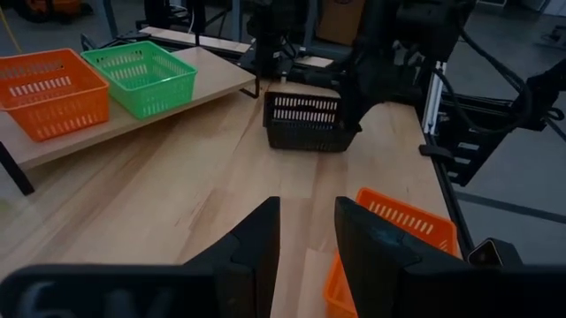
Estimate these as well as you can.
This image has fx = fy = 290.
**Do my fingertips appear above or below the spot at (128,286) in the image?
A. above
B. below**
A

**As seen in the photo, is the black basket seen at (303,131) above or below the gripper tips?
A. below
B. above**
B

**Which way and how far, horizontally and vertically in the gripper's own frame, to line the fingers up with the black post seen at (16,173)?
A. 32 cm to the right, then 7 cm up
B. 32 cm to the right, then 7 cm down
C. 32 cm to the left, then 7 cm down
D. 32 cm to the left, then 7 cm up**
C

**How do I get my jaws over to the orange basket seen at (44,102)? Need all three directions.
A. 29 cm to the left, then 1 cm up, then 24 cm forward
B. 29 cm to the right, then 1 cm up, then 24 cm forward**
A

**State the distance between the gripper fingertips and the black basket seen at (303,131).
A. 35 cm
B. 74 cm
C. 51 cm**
A

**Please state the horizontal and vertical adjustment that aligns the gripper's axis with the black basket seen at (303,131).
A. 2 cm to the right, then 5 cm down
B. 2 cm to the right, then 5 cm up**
A

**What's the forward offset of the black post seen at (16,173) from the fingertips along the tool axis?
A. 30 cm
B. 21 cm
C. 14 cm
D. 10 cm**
B

